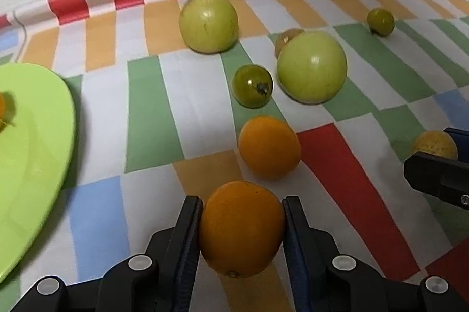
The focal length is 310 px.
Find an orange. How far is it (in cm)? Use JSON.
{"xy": [243, 216], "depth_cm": 9.9}
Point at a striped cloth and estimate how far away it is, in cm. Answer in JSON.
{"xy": [161, 120], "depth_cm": 20.5}
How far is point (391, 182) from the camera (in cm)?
17.2
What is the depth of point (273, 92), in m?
0.225
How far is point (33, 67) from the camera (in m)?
0.219
